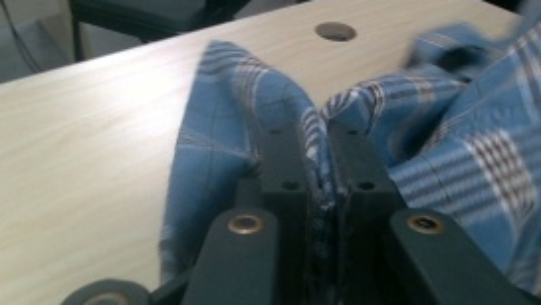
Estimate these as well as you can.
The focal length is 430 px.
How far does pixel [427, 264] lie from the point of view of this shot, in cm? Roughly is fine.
That's 6 cm.
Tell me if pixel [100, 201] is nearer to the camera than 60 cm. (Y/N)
Y
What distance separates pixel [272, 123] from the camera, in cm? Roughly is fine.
Somewhere near 11 cm.
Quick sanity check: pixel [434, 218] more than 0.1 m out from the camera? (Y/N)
N
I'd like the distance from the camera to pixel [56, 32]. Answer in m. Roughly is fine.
I'd say 1.54 m.
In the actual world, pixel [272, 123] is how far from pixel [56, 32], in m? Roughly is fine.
I'd say 1.69 m.
